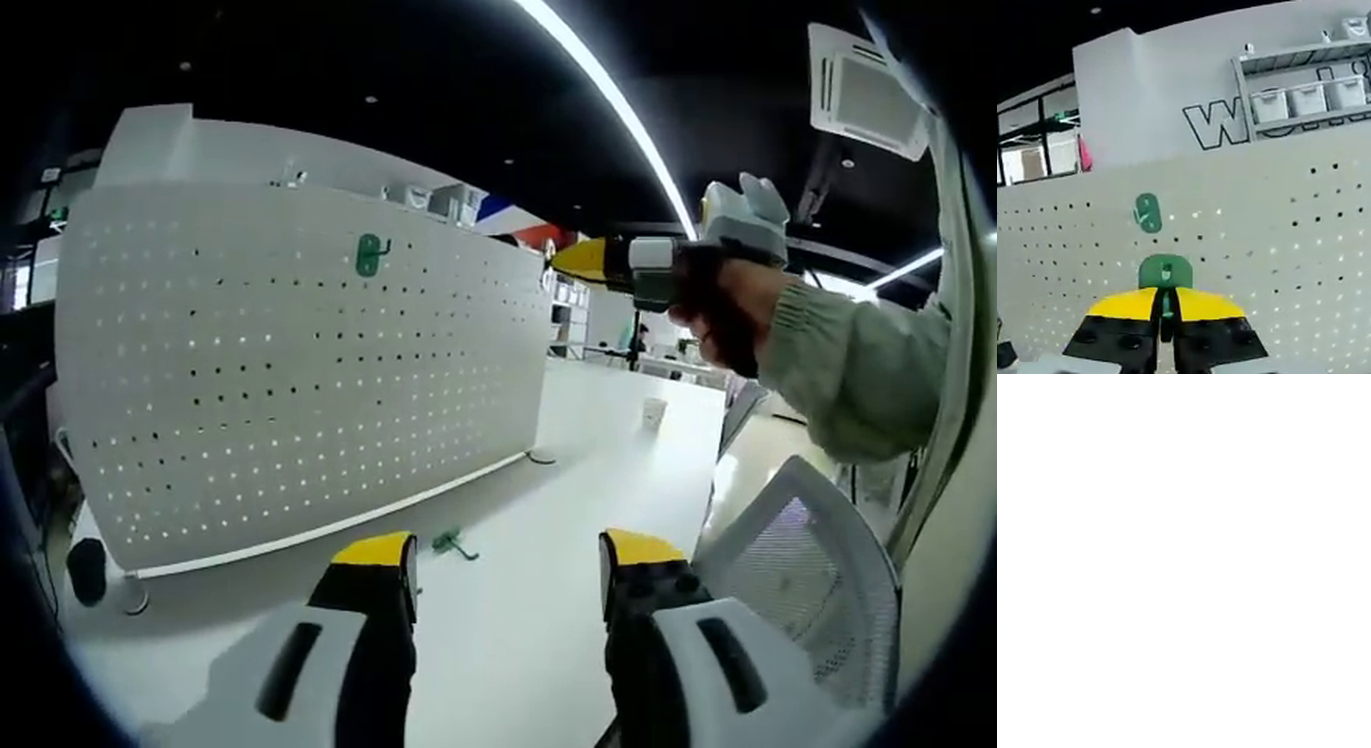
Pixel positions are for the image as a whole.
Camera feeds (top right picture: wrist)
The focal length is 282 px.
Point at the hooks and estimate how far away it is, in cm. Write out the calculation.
Position in the image: (1148, 213)
Endpoints: (1148, 193), (1148, 232)
Size in the image = 232 - 193 = 39 px
True size ≈ 4.4 cm
Depth = focal length * true size / size in the image = 282 * 4.4 / 39 = 31.8 cm
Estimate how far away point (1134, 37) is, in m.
2.842
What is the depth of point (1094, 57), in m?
2.852
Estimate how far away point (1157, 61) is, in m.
2.870
